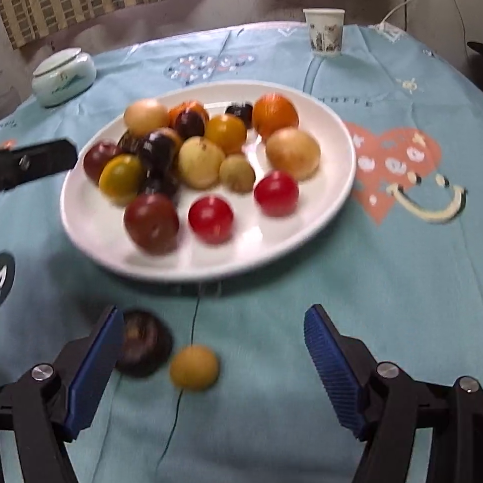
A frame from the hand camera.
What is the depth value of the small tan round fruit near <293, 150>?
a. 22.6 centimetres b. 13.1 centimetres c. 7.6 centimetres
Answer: a. 22.6 centimetres
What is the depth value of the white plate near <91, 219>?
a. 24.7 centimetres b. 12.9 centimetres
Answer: a. 24.7 centimetres
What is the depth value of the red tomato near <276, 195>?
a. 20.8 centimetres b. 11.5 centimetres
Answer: a. 20.8 centimetres
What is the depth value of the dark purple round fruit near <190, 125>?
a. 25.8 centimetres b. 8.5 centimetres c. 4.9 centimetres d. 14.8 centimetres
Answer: a. 25.8 centimetres
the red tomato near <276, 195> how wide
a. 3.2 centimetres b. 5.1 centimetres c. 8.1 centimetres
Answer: a. 3.2 centimetres
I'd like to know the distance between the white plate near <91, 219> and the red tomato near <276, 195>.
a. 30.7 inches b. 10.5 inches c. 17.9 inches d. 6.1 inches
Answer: d. 6.1 inches
